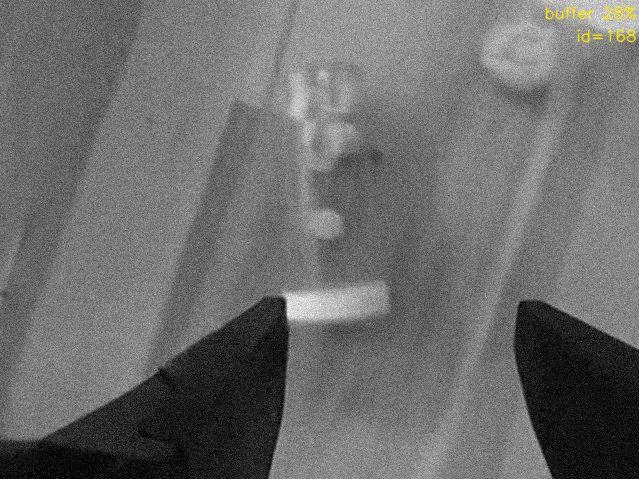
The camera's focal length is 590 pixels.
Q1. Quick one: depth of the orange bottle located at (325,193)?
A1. about 0.140 m

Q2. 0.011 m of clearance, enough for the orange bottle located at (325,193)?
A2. no

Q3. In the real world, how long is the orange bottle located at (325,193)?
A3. about 0.062 m

